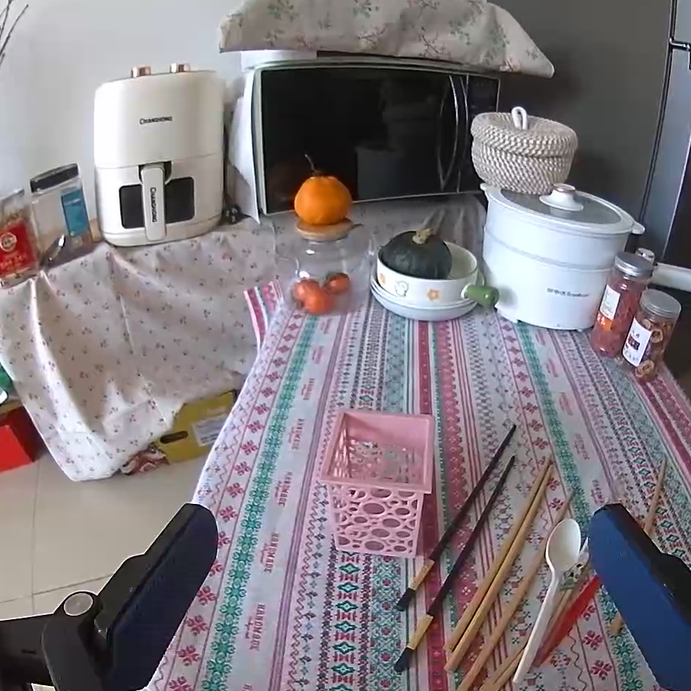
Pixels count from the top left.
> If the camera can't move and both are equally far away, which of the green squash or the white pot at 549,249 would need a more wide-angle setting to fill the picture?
the white pot
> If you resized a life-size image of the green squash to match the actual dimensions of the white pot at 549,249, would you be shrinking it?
no
